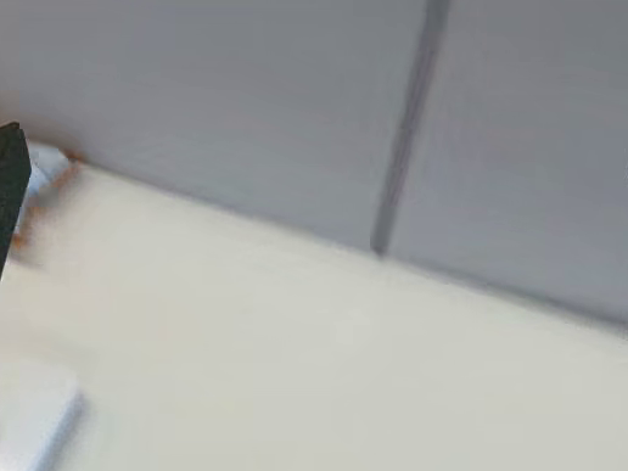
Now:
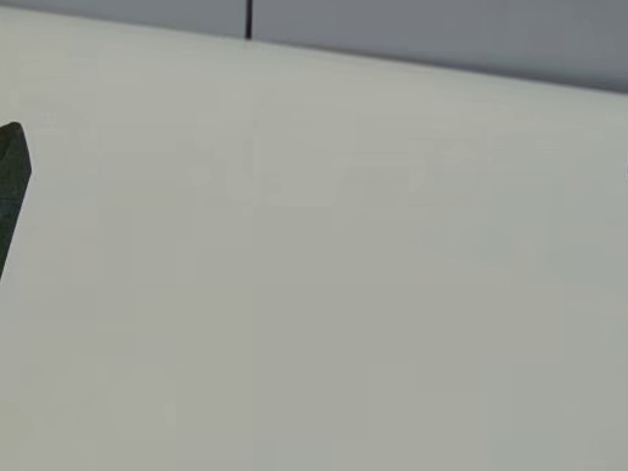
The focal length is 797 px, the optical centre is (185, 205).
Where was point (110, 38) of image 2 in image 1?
[238, 235]
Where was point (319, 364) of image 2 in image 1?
out of view
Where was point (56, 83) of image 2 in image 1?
[182, 293]
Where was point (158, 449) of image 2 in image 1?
out of view
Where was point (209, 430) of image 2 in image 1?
out of view
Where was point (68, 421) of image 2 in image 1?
out of view
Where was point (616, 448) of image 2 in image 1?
out of view
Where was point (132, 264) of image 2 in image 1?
out of view
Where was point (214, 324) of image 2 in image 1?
out of view
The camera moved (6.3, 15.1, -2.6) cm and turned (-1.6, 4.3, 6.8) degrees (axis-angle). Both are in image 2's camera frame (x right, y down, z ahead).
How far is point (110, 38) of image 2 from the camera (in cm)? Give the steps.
Same point in image 1: (238, 235)
Lens distortion: small
Without the rotation = (238, 235) rotated by (1.6, -4.3, -6.8) degrees = (180, 210)
Shift in y = 210 - 38 = 172 px
Pixels from centre = 210 - 205 = 5 px
Depth = (focal length × move down - pixels from centre × move ahead) / shift = (797 × 15.1 - 5 × (-2.6)) / 172 = (12034.7 - (-13)) / 172 = 12047.7 / 172 = 70.0 cm
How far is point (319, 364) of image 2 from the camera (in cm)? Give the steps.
Same point in image 1: out of view, so can't triangulate
Depth ≈ 47.8 cm
